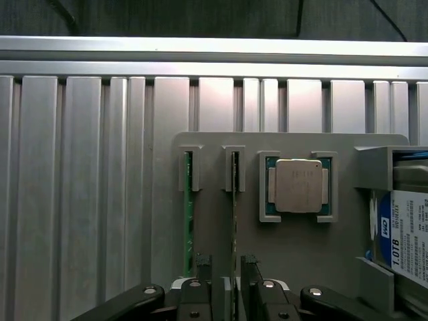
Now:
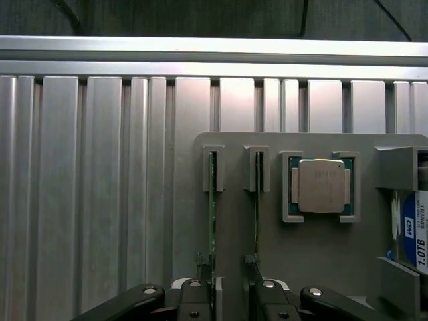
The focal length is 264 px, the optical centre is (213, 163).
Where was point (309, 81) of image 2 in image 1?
[289, 80]
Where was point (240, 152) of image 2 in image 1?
[218, 152]
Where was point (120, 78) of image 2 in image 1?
[99, 78]
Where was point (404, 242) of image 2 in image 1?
[381, 242]
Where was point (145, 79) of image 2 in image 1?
[124, 79]
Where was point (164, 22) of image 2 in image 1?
[160, 22]
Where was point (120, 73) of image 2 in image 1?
[99, 73]
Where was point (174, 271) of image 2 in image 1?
[153, 272]
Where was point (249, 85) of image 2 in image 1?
[228, 85]
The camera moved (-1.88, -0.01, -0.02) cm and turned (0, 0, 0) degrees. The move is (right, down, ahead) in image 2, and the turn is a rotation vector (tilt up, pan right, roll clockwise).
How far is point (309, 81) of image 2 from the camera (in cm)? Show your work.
In image 1: (289, 80)
Lens distortion: small
Corrected for the turn = (289, 80) rotated by (0, 0, 0) degrees = (289, 80)
Shift in x = 289 − 309 = -20 px
Pixels from centre = 289 − 213 = 76 px
Depth = (focal length × move right − pixels from centre × move ahead) ÷ shift = (264 × (-1.88) − 76 × (-0.02)) ÷ (-20) = (-496.32 − (-1.52)) ÷ (-20) = -494.8 ÷ (-20) = 24.7 cm
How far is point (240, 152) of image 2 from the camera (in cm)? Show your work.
In image 1: (218, 152)
Lens distortion: small
Corrected for the turn = (218, 152) rotated by (0, 0, 0) degrees = (218, 152)
Shift in x = 218 − 240 = -22 px
Pixels from centre = 218 − 213 = 5 px
Depth = (focal length × move right − pixels from centre × move ahead) ÷ shift = (264 × (-1.88) − 5 × (-0.02)) ÷ (-22) = (-496.32 − (-0.1)) ÷ (-22) = -496.22 ÷ (-22) = 22.6 cm
